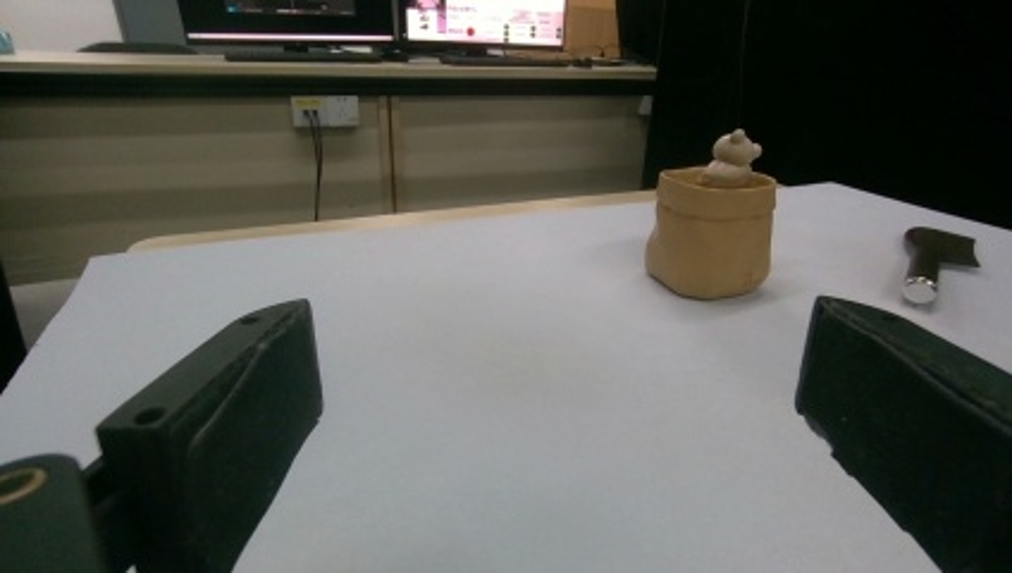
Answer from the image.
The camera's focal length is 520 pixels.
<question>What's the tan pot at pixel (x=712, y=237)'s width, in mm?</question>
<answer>74 mm</answer>
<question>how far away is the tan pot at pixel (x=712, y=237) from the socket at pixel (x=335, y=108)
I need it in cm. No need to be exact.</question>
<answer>128 cm</answer>
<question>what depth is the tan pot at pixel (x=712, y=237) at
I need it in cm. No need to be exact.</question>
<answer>33 cm</answer>
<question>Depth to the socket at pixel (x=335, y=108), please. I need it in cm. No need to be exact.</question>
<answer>138 cm</answer>
